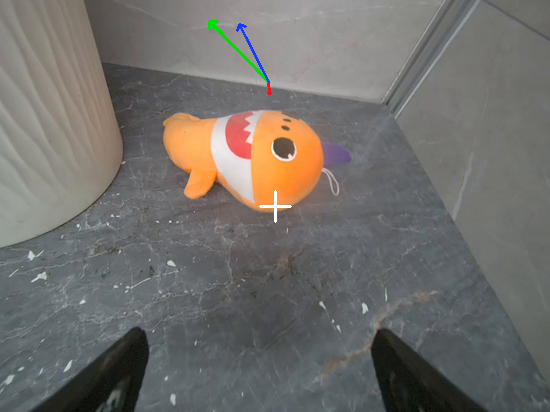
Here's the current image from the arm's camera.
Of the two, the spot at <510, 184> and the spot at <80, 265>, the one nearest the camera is the spot at <80, 265>.
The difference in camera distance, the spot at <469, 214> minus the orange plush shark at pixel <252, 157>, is 7.1 in.
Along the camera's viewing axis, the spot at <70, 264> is 8.1 in out.
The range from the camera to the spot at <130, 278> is 8.4 in.
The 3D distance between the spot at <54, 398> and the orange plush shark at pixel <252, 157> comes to 7.3 in.
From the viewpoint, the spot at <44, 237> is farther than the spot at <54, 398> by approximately 6.1 in.
